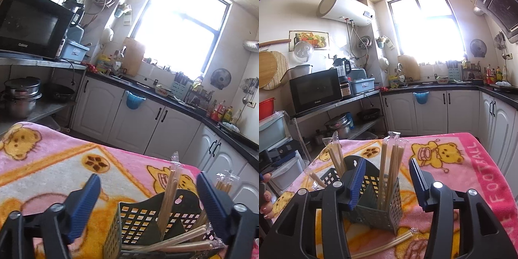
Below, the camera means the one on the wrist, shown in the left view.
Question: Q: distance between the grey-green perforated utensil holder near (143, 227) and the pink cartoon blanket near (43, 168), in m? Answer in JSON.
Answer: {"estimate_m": 0.284}

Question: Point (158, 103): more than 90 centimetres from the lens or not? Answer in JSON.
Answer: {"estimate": true}

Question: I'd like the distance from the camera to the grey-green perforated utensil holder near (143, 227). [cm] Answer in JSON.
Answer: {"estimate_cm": 22.5}

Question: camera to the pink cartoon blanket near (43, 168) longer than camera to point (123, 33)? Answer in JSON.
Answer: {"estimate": false}

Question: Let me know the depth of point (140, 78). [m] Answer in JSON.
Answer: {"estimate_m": 1.972}

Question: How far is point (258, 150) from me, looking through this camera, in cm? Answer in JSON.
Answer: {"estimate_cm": 102.9}

